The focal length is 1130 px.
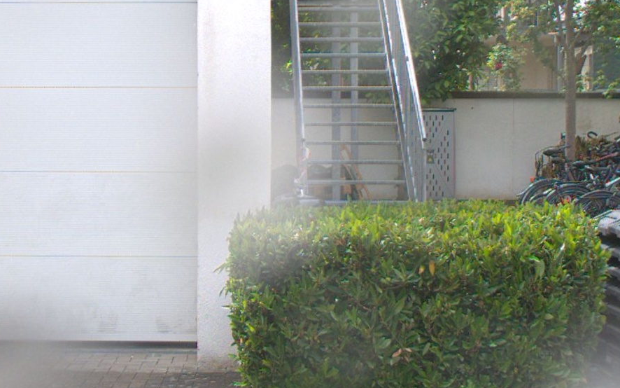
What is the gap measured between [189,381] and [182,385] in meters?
0.06

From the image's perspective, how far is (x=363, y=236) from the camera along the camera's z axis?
228 inches

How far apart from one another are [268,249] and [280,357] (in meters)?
0.54

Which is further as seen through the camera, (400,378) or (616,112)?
(616,112)

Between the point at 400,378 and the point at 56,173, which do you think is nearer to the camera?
the point at 400,378

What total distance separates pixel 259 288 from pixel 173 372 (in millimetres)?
2608

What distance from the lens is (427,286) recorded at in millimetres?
5928

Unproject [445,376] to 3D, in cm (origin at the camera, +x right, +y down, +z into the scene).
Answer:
(68, 88, 587)

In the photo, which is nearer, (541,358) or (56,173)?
(541,358)

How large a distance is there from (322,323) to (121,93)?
3066 mm

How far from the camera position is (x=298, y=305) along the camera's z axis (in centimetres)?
590

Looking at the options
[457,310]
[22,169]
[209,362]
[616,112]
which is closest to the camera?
[457,310]

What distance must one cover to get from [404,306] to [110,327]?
3.31 meters

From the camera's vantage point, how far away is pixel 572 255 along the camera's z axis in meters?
5.98

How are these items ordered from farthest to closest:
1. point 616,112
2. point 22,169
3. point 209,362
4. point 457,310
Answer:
point 616,112 > point 22,169 > point 209,362 > point 457,310

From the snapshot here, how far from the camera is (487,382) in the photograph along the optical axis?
5.92 meters

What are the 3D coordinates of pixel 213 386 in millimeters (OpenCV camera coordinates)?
(-657, 1228, 7648)

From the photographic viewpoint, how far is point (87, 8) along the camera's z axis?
835cm

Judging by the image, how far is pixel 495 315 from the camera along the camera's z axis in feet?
19.5

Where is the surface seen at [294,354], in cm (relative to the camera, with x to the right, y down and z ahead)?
(-8, 78, 588)

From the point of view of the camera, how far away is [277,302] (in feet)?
19.2

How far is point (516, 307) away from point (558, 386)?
500 mm

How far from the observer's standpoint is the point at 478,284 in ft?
19.5
